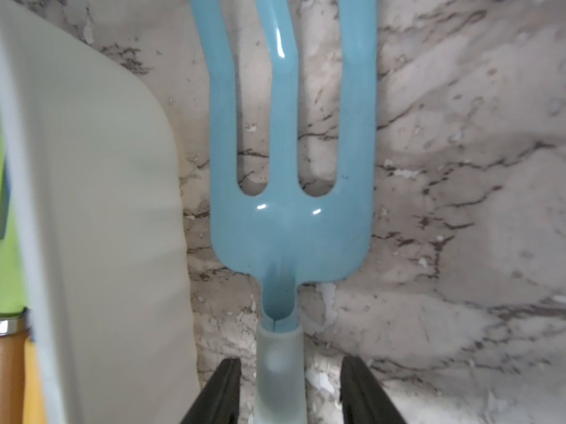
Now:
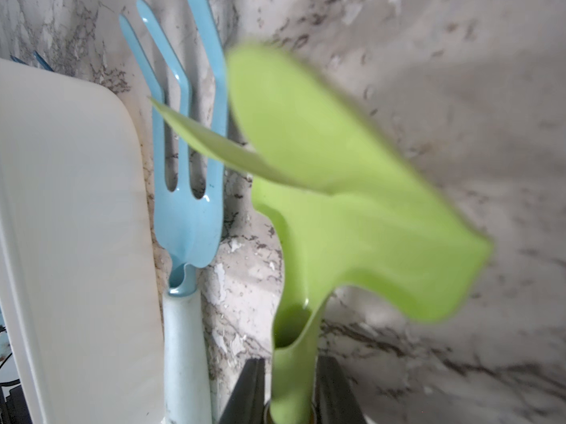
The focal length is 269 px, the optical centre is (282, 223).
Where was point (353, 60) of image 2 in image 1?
[542, 36]
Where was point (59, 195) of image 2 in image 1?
[105, 208]
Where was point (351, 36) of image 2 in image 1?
[541, 14]
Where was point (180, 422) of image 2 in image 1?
out of view
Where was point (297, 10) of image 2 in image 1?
out of view
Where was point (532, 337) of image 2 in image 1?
out of view
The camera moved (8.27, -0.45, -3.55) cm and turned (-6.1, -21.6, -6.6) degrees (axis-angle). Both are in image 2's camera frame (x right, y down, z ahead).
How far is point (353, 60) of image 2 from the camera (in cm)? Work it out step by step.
Same point in image 1: (542, 36)
Lens distortion: small, but non-square pixels can throw off triangulation
Estimated depth ≈ 7.3 cm
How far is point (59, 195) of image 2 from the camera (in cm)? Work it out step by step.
Same point in image 1: (105, 208)
Lens distortion: small
With the camera's turn undone = (105, 208) rotated by (6.1, 21.6, 6.6) degrees = (228, 171)
Disparity in x = 228 - 59 = 169 px
Pixels from centre = 228 - 282 = -54 px
Depth = (focal length * move right - pixels from centre * move ahead) / disparity = (269 * 8.27 - (-54) * (-3.55)) / 169 = (2224.63 - 191.7) / 169 = 2032.93 / 169 = 12.0 cm
